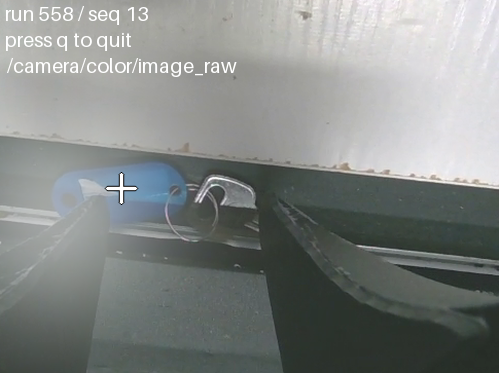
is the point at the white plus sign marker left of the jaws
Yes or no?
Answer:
yes
